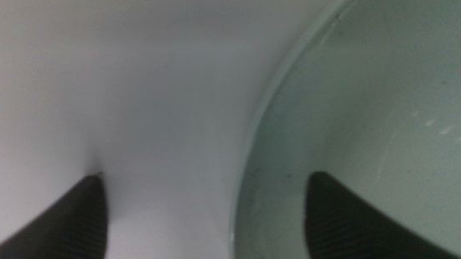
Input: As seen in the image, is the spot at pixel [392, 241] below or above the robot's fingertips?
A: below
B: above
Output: A
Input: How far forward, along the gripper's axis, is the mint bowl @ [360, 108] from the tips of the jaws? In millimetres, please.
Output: 9 mm.
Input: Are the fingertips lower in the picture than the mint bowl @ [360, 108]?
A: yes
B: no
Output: A
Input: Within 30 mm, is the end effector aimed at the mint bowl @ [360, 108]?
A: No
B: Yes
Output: A
